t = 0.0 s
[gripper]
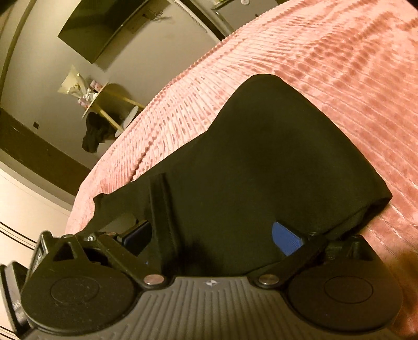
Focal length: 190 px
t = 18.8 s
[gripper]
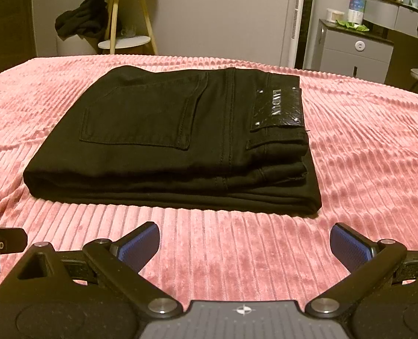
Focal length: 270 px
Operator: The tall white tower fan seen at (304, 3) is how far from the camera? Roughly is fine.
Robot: 127 cm
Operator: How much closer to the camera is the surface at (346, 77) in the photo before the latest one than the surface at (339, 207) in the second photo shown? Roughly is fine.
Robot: 11 cm
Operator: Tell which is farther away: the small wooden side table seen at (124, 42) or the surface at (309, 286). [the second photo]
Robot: the small wooden side table seen at (124, 42)
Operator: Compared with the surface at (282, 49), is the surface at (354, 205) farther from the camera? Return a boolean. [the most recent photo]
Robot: false
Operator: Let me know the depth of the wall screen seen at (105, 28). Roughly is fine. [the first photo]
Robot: 115 cm
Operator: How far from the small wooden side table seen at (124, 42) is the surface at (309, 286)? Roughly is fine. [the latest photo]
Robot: 191 cm
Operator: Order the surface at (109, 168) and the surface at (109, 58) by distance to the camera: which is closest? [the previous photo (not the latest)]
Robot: the surface at (109, 168)
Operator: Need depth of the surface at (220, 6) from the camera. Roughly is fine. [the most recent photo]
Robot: 165 cm
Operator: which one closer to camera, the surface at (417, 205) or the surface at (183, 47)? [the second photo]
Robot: the surface at (417, 205)
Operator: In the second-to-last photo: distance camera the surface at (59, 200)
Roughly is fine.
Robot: 135 cm
